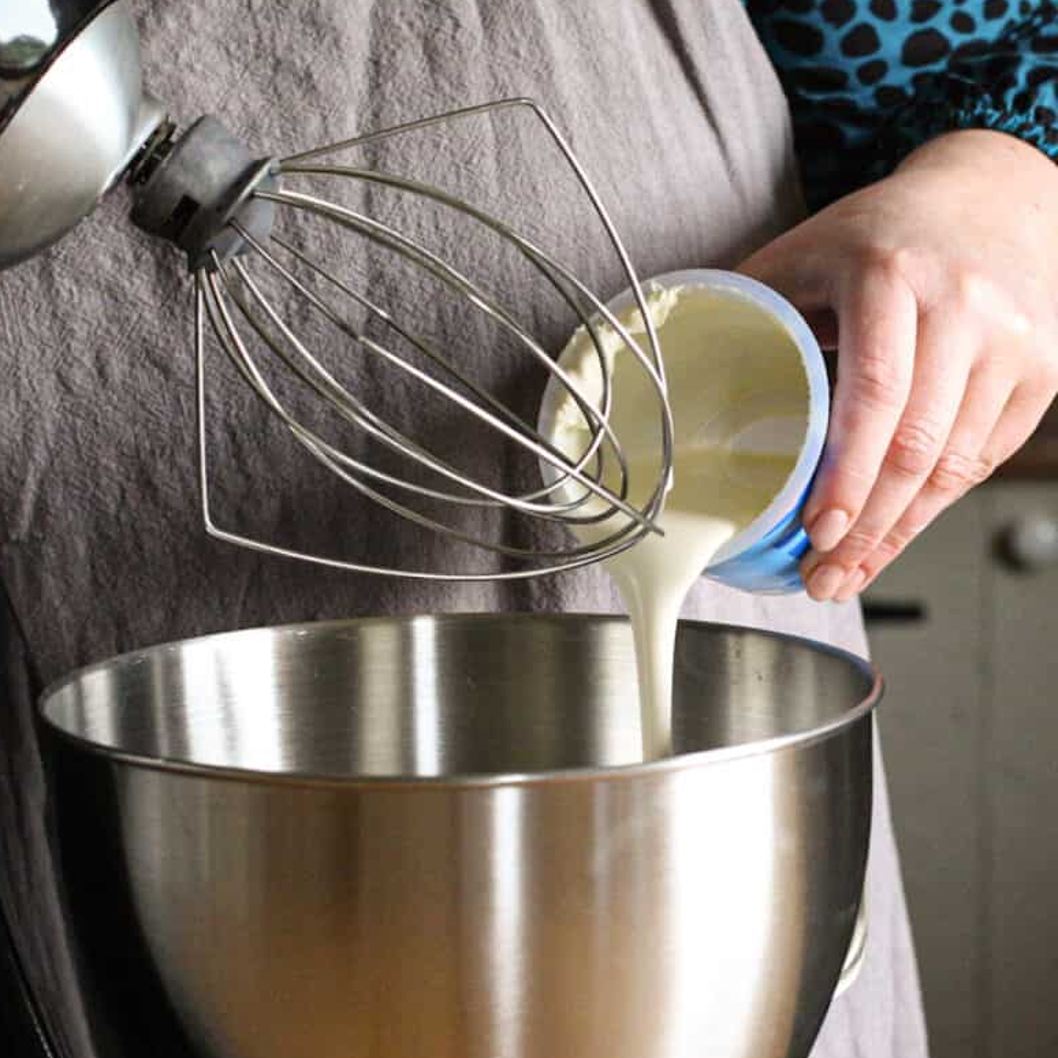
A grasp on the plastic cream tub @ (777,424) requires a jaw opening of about 9.8 cm.
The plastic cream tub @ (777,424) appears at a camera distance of 82.5 cm.
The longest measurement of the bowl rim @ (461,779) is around 18.9 cm.
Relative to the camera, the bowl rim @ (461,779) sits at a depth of 61.6 cm.
